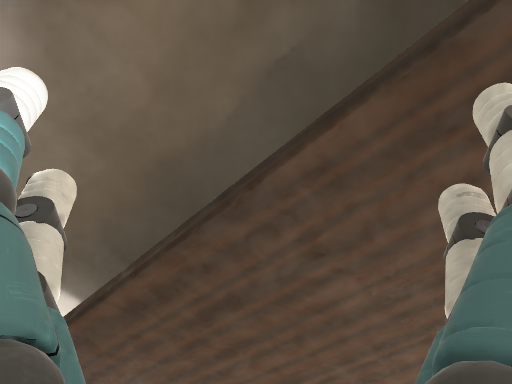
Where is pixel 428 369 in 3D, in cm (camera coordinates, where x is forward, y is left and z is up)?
(8.7, -3.8, -3.9)

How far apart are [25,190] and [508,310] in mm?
138

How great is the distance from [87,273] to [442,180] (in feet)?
2.762

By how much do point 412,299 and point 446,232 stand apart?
0.520 meters

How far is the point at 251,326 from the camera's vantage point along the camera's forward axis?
0.655m

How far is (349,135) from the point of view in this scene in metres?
0.444

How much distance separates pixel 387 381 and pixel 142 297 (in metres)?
0.472

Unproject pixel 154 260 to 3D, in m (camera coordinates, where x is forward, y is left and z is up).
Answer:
(0.575, 0.146, -0.098)

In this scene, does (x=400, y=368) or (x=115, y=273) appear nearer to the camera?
(x=400, y=368)

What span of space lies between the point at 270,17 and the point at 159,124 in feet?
0.897

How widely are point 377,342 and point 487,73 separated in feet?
1.502

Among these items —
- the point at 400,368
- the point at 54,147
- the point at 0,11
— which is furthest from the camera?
the point at 54,147

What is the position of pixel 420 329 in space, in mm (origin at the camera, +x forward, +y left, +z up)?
(642, -264, -221)

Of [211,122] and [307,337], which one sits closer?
[307,337]

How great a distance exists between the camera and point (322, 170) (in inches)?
18.59

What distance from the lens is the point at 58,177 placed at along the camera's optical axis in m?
0.140

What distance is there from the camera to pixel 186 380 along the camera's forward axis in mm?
763

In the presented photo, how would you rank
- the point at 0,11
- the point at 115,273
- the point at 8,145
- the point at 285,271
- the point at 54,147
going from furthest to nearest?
the point at 115,273 > the point at 54,147 > the point at 0,11 > the point at 285,271 > the point at 8,145

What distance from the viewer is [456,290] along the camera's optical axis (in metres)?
0.106

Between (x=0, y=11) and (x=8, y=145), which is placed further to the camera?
(x=0, y=11)

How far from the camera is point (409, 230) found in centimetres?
52.1

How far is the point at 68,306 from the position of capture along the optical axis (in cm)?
106.3

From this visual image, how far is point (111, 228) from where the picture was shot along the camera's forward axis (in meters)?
0.892
